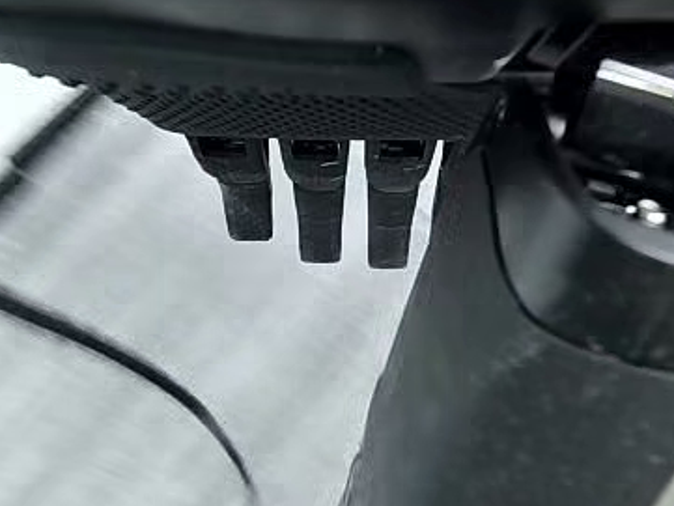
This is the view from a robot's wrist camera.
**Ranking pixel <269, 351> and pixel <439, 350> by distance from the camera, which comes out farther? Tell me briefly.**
pixel <269, 351>

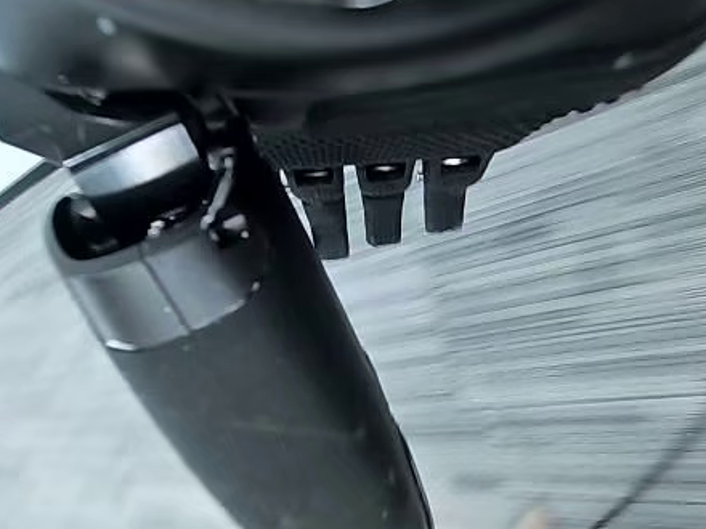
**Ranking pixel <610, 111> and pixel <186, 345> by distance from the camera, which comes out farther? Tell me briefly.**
pixel <610, 111>

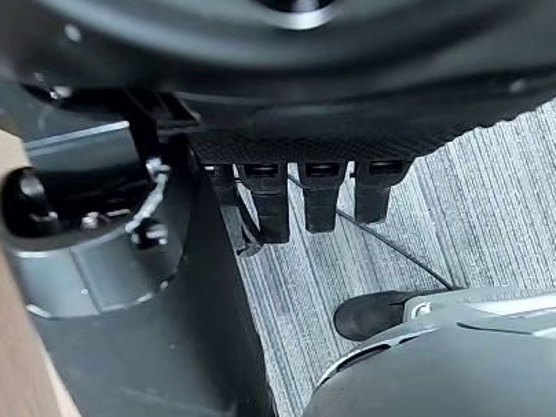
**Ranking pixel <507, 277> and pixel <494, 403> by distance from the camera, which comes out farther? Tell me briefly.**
pixel <507, 277>

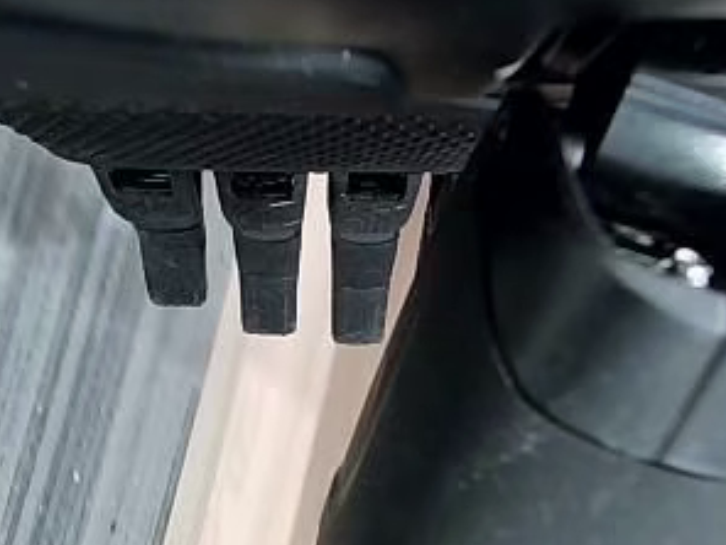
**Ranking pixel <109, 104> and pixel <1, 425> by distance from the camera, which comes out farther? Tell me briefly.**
pixel <1, 425>

